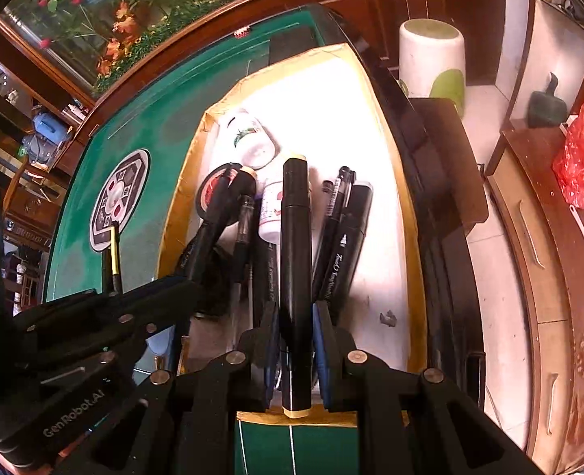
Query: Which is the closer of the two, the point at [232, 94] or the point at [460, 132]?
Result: The point at [232, 94].
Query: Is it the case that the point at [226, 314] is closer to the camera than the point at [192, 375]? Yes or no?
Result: No.
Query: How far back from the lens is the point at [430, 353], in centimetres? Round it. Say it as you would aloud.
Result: Thirteen centimetres.
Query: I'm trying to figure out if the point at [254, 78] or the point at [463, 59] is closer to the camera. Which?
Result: The point at [254, 78].
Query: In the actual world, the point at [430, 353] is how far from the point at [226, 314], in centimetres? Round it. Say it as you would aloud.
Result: Fifteen centimetres.
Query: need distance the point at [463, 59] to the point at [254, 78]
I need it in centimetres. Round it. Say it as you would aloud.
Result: Ninety-eight centimetres.
